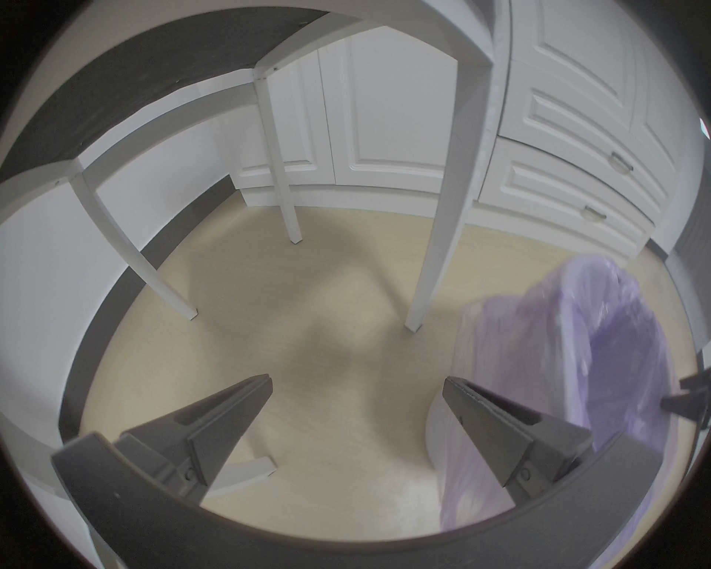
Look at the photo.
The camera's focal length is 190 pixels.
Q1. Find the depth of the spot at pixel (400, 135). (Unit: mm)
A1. 371

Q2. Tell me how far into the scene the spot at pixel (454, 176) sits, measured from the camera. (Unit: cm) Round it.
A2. 13

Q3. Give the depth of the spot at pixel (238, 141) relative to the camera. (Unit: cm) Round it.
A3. 44

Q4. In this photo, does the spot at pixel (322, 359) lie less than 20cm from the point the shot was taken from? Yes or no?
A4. no

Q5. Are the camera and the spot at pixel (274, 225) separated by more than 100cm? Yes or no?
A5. no

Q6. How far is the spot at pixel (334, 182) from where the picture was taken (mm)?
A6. 513

